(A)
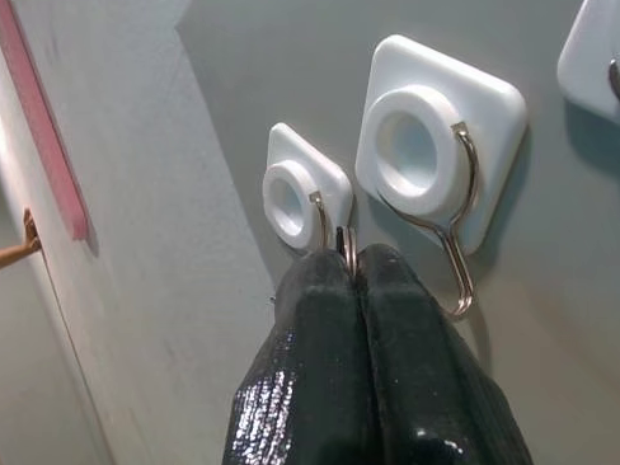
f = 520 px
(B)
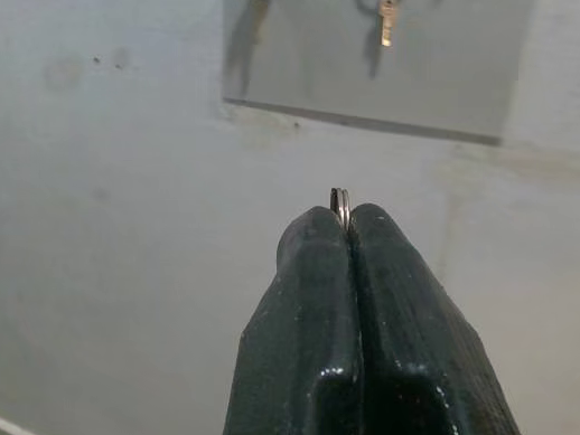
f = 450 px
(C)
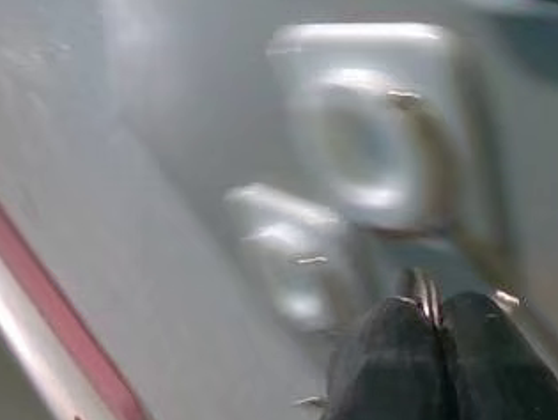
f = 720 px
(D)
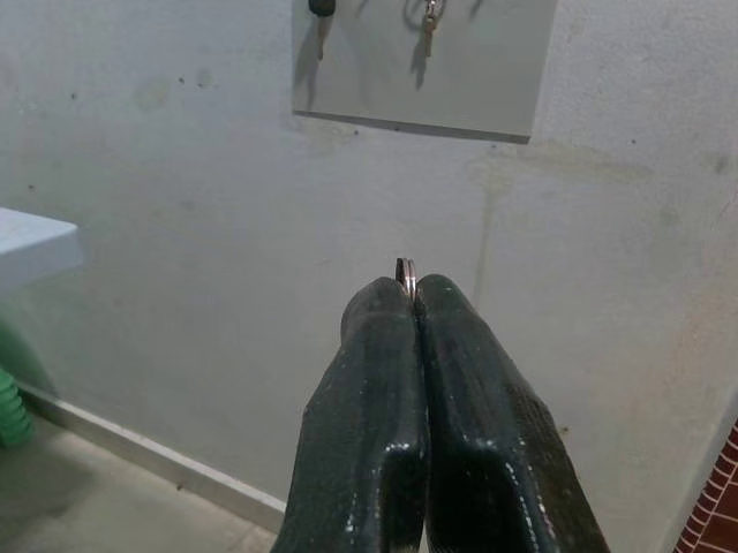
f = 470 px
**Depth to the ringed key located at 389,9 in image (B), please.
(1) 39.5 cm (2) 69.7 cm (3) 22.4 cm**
(1) 39.5 cm

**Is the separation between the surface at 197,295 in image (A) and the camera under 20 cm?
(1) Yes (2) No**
(2) No

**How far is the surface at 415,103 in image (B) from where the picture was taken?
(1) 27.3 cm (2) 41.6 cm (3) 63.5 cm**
(2) 41.6 cm

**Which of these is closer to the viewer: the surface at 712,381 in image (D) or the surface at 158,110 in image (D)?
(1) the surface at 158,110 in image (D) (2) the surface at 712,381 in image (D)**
(2) the surface at 712,381 in image (D)

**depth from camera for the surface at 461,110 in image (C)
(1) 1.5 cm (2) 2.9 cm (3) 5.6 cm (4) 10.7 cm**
(4) 10.7 cm

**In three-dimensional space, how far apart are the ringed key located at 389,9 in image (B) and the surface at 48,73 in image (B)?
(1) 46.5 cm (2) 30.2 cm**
(1) 46.5 cm

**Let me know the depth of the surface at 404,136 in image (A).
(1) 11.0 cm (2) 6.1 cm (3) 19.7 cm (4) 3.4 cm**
(1) 11.0 cm

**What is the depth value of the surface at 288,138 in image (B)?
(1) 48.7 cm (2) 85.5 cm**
(1) 48.7 cm

